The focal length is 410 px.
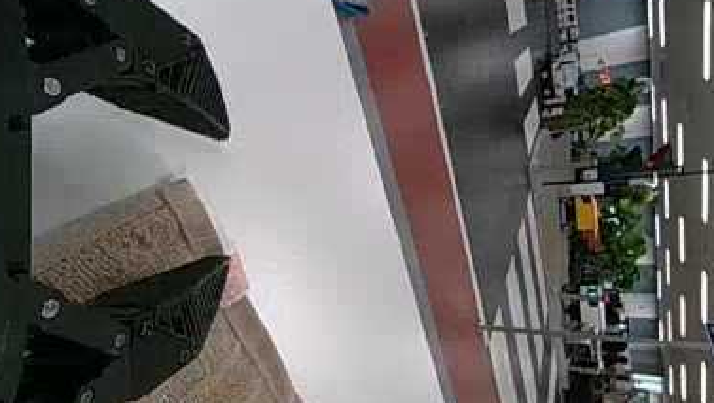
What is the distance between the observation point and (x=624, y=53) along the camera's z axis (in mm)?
12535

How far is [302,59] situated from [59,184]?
181 millimetres

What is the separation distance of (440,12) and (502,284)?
8.909 ft

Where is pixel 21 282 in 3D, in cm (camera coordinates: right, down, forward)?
(-8.9, 2.2, 11.2)

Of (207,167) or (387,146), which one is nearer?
(207,167)

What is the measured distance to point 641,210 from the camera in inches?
442.76

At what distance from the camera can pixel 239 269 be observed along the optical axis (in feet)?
0.691

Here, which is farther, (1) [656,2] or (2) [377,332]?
(1) [656,2]

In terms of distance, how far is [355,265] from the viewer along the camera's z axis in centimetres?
34.0

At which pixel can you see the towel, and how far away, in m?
(135, 231), 0.175 m

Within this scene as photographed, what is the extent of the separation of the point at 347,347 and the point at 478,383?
3.463 metres

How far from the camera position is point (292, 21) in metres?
0.290

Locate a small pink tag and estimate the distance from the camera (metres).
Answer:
[235, 282], 0.209 metres

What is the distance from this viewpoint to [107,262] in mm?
165

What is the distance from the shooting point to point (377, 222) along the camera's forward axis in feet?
1.228

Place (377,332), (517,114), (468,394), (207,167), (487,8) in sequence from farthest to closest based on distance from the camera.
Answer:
(517,114) → (487,8) → (468,394) → (377,332) → (207,167)

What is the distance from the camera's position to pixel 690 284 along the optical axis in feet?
27.616

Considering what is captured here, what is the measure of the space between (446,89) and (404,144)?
99.3cm

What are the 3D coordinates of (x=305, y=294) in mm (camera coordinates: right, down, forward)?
(-35, 64, 286)
